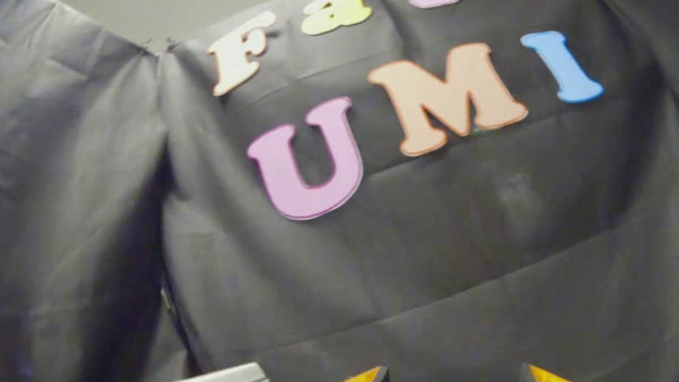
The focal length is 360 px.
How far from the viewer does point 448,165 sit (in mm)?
797

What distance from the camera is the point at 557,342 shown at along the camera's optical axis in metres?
0.61

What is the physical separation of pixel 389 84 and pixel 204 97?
0.62 m

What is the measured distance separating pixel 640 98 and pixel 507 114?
446 mm

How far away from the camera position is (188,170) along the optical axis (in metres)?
1.01

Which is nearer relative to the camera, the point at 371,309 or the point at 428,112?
the point at 371,309

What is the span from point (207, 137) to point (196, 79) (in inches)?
11.44

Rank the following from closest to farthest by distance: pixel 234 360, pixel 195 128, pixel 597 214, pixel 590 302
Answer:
pixel 590 302 < pixel 597 214 < pixel 234 360 < pixel 195 128

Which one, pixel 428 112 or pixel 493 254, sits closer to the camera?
pixel 493 254

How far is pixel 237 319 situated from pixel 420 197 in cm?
56.5

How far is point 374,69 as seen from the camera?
0.91 m

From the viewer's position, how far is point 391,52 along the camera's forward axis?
0.92m

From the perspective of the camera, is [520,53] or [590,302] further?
[520,53]

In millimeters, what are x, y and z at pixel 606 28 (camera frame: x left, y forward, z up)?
(-798, 824, 674)

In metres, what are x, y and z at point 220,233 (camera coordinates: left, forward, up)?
(0.325, 0.913, -0.115)

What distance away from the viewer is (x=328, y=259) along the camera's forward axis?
82.0 cm

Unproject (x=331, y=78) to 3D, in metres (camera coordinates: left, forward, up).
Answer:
(0.041, 0.940, 0.348)

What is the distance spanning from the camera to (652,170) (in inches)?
26.41

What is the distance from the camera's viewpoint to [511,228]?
2.372ft

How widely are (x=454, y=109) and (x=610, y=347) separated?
2.529ft

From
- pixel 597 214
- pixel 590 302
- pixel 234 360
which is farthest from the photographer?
pixel 234 360

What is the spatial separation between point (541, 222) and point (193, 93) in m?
1.15

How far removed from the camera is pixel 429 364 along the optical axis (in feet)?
2.22
